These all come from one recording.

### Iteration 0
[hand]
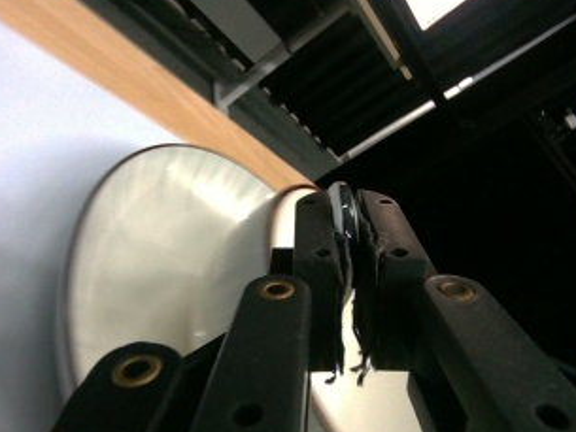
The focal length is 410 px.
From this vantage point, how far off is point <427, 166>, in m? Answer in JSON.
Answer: {"value_m": 1.370}
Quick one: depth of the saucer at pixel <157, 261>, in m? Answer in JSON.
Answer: {"value_m": 0.169}
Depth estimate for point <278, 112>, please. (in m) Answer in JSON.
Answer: {"value_m": 2.545}

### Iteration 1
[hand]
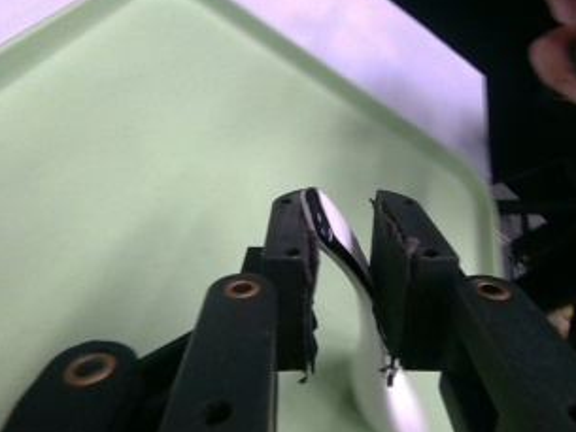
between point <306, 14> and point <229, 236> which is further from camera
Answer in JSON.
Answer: {"value": "point <306, 14>"}
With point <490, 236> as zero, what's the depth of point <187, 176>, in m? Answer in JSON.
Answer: {"value_m": -0.081}
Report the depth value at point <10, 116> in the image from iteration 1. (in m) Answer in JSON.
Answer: {"value_m": 0.161}
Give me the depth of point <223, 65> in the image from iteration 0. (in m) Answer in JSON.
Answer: {"value_m": 2.100}
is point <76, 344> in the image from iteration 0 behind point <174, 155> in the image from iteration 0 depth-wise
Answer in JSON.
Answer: {"value": false}
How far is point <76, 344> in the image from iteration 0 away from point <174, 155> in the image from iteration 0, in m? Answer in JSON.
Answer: {"value_m": 0.095}
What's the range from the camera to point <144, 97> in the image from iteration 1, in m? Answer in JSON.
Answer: {"value_m": 0.198}
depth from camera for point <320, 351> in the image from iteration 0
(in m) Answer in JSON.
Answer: {"value_m": 0.080}
